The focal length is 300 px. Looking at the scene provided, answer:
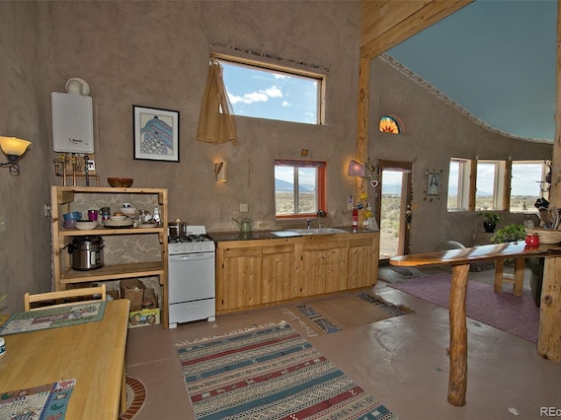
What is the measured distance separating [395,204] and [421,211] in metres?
0.62

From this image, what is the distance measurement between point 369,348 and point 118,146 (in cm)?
355

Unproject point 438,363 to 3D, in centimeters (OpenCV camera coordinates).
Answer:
(141, 137, 260)

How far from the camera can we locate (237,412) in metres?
2.05

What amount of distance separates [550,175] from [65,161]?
4827 mm

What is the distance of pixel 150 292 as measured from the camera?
140 inches

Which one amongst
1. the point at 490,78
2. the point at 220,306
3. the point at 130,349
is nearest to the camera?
the point at 130,349

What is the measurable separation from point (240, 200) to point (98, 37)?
2499 mm

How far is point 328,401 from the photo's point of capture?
2136 mm

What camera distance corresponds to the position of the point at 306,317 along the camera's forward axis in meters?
3.54

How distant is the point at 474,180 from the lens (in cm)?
672

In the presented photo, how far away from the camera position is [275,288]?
12.5 feet

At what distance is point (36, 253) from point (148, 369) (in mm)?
1521

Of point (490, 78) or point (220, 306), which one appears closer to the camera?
point (220, 306)

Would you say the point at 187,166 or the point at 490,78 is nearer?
the point at 187,166

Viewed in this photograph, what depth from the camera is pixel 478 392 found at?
222 cm

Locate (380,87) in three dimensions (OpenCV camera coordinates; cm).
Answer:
(191, -233, 557)

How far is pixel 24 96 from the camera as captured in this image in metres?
2.61

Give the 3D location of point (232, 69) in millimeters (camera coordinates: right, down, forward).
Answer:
(-678, -2004, 4239)

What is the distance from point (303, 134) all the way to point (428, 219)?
3.45 metres

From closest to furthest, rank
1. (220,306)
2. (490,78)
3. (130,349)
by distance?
(130,349) → (220,306) → (490,78)

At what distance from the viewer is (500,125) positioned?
6480mm

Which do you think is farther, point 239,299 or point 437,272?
point 437,272
